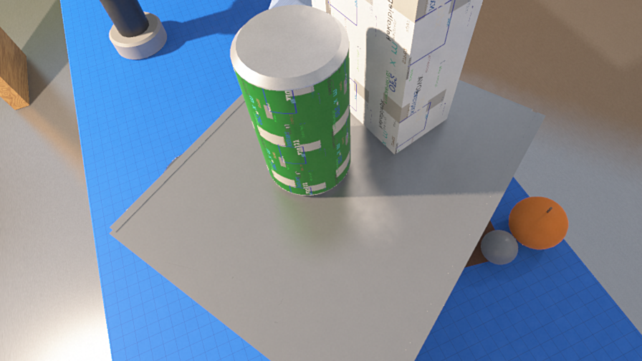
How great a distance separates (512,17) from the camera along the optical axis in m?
1.742

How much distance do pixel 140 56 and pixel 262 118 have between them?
0.572 meters

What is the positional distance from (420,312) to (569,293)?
11.85 inches

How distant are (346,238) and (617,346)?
35.4 cm

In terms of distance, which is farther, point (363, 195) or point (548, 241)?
point (548, 241)

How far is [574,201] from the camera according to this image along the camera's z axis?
1.291 m

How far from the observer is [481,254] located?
49.2cm

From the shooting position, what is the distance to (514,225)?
47.3cm

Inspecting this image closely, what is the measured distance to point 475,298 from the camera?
468 millimetres

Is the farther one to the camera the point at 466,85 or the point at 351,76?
the point at 466,85

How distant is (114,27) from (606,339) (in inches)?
33.08

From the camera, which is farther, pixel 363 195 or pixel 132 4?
pixel 132 4

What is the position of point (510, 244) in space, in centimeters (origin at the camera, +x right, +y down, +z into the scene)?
(21.2, 7.2, 45.6)

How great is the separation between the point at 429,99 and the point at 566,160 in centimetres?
131.2

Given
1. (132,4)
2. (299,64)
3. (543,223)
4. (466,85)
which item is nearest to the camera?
(299,64)

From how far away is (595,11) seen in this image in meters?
1.724

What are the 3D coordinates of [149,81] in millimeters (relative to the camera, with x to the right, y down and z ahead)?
(-288, -167, 685)

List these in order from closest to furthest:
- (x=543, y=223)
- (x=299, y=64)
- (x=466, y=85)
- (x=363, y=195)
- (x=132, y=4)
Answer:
1. (x=299, y=64)
2. (x=363, y=195)
3. (x=466, y=85)
4. (x=543, y=223)
5. (x=132, y=4)

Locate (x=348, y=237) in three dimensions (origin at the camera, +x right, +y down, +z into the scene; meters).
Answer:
(0.020, 0.041, 0.291)

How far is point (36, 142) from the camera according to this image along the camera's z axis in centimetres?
157.3

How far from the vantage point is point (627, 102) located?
4.830 ft

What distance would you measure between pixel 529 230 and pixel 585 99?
131.9cm

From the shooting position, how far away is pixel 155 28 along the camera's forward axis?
700 mm
